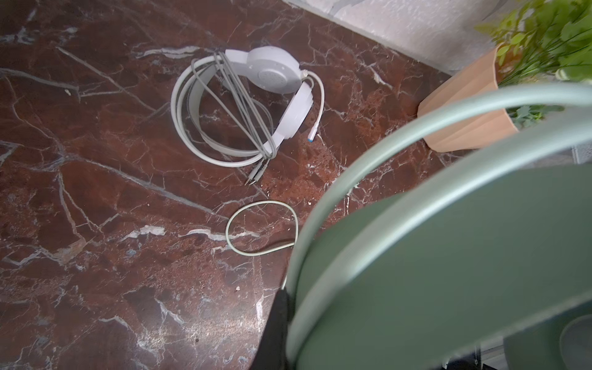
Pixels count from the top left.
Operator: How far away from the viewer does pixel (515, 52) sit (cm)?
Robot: 41.8 cm.
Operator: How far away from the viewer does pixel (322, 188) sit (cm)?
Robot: 43.0 cm.
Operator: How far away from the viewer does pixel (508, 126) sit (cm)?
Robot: 40.6 cm.
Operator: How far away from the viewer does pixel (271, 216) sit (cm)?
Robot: 38.2 cm.
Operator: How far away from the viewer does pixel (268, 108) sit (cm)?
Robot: 40.6 cm.
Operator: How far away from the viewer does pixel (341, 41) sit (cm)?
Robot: 50.5 cm.
